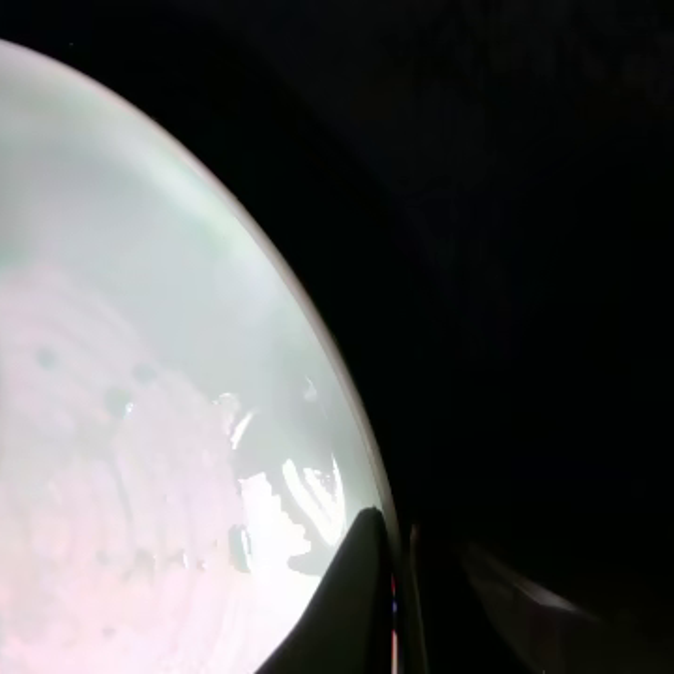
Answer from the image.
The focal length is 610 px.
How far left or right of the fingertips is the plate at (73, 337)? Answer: 6.4 centimetres left
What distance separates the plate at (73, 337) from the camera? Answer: 12.4 centimetres
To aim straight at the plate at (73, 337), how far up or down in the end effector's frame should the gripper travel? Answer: 1.9 centimetres up
